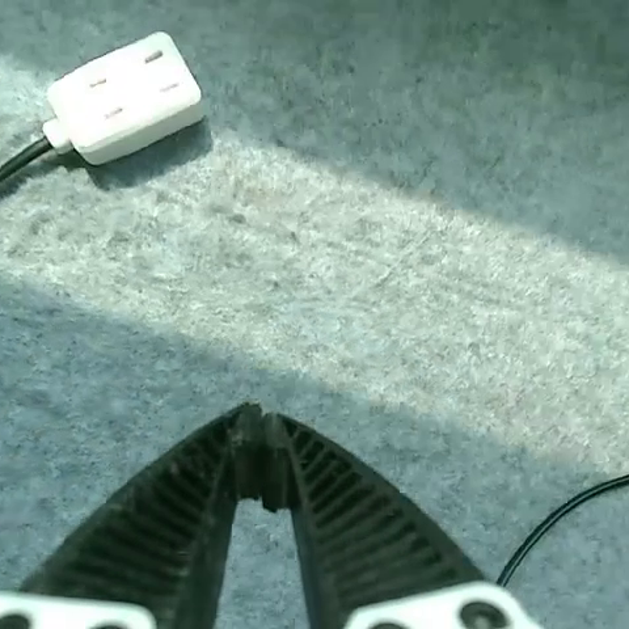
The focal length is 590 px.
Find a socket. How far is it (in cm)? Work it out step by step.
Pixel: (126, 93)
Edges: (47, 138), (188, 70)
Size in pixels = √((188 − 47)² + (138 − 70)²) = 157 px
Real size ≈ 5.7 cm
Depth = focal length × real size ÷ size in pixels = 590 × 5.7 ÷ 157 = 21.4 cm
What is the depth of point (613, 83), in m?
0.261
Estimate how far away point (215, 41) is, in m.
0.237
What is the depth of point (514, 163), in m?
0.251
